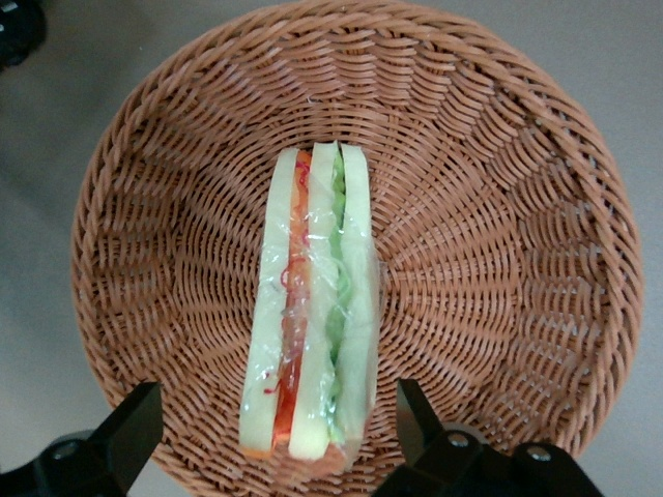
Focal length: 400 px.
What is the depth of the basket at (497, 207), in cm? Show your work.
True size ≈ 28.7 cm
Edges: (72, 293), (625, 199)
Size in pixels = √((625 - 72)² + (293 - 199)²) = 561 px
Distance = focal length · true size / size in pixels = 400 · 28.7 / 561 = 20.5 cm
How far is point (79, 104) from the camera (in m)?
0.263
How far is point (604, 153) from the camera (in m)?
0.175
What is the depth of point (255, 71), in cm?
20.4
